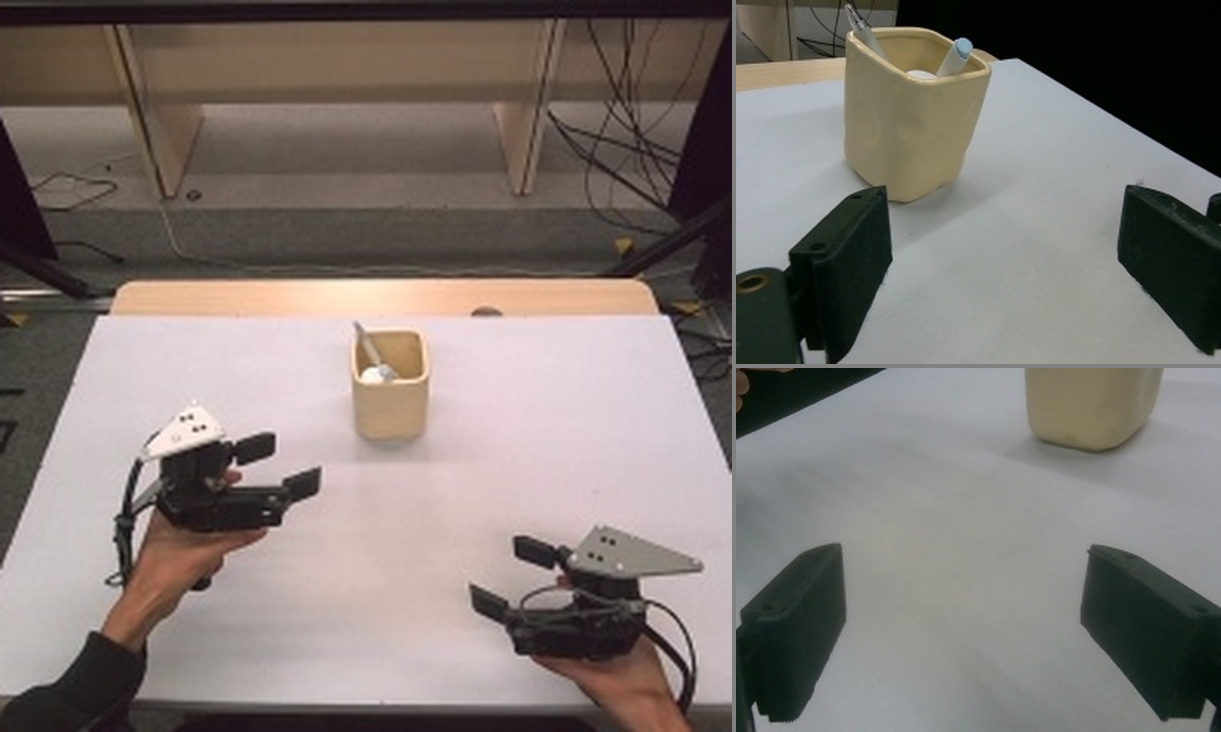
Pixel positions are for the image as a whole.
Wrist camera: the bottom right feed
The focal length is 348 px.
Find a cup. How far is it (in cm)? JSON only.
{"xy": [1094, 397], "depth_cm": 24.2}
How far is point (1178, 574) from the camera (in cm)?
17.9
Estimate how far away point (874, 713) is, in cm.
16.0
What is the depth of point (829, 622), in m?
0.088
